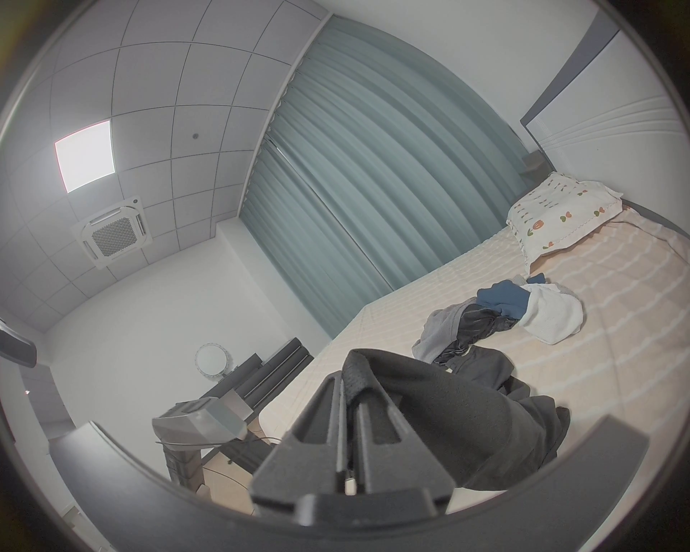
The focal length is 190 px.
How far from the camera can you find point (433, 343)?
0.49 metres

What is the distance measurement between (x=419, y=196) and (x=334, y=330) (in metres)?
2.33

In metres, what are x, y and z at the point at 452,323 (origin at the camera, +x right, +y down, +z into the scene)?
(0.305, 0.131, 0.471)

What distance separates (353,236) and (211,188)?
213.0cm

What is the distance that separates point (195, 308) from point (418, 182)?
341.1cm

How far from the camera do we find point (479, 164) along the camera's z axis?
105.9 centimetres

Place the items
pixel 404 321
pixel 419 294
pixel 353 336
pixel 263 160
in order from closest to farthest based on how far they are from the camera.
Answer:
pixel 404 321, pixel 419 294, pixel 353 336, pixel 263 160

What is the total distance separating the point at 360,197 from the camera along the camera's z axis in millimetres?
1720

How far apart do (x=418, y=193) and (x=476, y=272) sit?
3.006ft

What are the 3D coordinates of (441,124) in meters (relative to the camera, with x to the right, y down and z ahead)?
(0.737, -1.151, 1.063)

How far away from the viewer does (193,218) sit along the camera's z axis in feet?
7.56

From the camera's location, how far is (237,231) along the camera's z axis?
9.750 feet

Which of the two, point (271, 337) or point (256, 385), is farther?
point (271, 337)

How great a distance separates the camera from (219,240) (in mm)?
3000

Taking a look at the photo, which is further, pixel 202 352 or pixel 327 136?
pixel 202 352

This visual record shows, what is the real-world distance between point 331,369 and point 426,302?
2.191 ft

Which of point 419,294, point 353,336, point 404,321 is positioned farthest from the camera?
point 353,336

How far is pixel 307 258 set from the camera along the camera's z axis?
8.300 ft

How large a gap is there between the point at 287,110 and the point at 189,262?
281.0cm

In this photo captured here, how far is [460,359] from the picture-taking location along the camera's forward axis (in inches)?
16.98

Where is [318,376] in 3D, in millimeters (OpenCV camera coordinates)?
(-162, 625, 1074)

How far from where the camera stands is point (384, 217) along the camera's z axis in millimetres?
1678

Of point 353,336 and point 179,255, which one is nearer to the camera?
point 353,336
